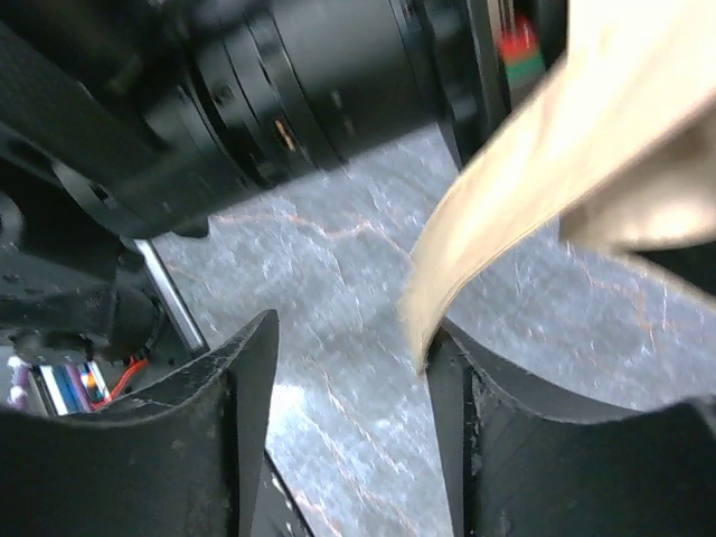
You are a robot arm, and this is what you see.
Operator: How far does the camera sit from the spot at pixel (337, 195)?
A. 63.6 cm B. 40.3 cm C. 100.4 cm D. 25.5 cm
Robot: B
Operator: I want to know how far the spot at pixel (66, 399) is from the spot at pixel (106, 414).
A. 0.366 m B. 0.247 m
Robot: A
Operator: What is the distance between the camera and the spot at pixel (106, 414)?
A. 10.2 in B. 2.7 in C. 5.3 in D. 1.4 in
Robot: B
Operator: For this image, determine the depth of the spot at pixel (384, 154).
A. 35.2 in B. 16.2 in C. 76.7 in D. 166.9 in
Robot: B
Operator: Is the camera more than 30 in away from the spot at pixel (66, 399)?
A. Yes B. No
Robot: B
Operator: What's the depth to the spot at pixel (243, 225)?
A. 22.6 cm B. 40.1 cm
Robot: B
